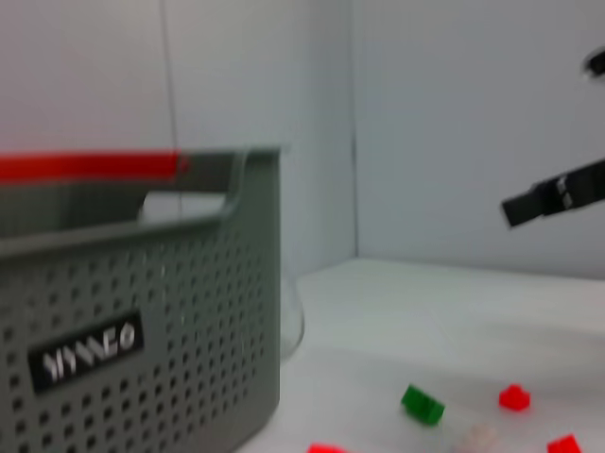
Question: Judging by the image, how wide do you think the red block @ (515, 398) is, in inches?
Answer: About 0.8in across.

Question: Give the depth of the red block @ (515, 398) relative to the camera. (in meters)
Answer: It's about 0.416m away.

